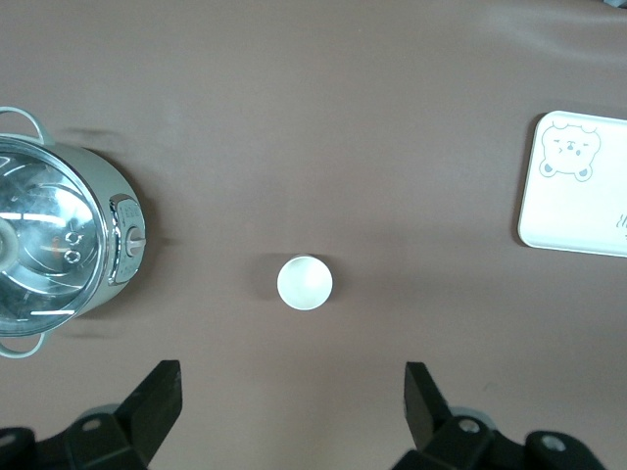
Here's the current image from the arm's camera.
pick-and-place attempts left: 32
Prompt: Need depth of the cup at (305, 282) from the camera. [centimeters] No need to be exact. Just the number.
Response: 53

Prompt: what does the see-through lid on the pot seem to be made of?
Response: clear glass or plastic

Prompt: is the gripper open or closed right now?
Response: it's open, with its two black fingers well apart.

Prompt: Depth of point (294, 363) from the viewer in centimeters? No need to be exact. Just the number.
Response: 64

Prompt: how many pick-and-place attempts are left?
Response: there are 32 attempts left.

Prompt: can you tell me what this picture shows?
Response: a top-down view of a plain grayish-beige surface with a lidded electric pot on the left, a small round white object in the middle, a white board or tray with a bear drawing on the right, and black gripper fingers along the bottom.

